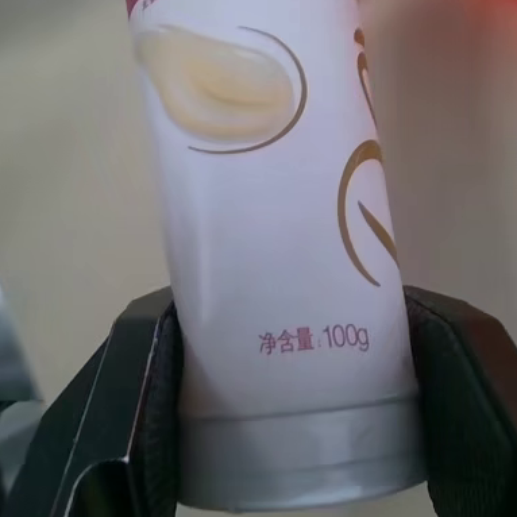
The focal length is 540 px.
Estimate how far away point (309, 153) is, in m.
0.080
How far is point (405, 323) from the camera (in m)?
0.081
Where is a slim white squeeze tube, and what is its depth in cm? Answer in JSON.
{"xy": [297, 401], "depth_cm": 7.1}
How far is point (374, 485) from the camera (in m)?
0.071
